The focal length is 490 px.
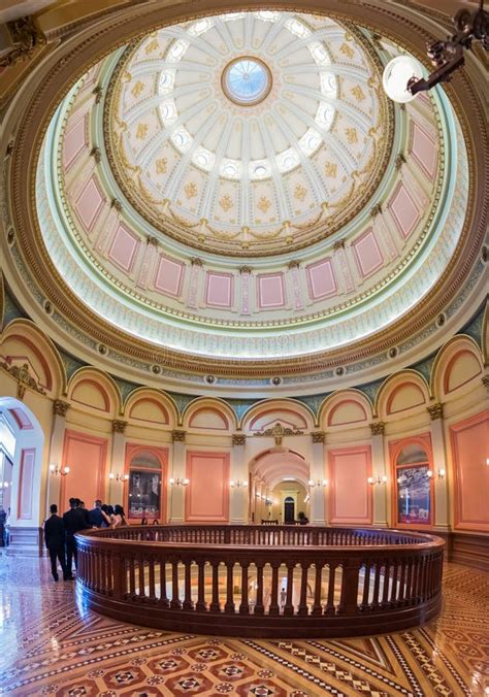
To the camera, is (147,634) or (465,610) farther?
(465,610)

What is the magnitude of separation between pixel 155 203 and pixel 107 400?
29.8 ft

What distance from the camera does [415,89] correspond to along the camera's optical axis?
16.8 feet

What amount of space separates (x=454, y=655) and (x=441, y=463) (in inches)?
428

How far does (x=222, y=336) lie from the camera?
2278cm

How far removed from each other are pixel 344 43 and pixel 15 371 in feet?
52.3

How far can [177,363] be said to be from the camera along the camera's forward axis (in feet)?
68.6

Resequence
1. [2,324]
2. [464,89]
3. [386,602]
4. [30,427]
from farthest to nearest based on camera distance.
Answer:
1. [30,427]
2. [2,324]
3. [464,89]
4. [386,602]

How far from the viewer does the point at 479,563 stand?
42.1 ft

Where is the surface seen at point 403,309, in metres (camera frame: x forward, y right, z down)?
(18.53, 6.03, -1.46)

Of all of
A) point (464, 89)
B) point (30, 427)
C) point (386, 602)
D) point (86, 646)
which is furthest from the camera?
point (30, 427)

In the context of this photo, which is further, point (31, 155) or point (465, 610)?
point (31, 155)

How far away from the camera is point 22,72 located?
7223mm

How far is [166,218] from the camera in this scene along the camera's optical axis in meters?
22.1

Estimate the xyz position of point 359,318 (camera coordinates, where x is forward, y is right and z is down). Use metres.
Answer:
(20.78, 4.88, -1.29)

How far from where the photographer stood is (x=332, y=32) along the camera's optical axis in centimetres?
1739

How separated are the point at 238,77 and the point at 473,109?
13.9 meters

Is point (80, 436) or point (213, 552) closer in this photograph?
point (213, 552)

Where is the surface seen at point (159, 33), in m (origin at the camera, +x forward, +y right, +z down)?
(17.47, -3.03, -11.24)

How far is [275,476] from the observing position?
120ft

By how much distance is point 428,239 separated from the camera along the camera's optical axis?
17328 mm

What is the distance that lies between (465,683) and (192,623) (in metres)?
3.17

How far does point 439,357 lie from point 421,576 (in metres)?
9.91
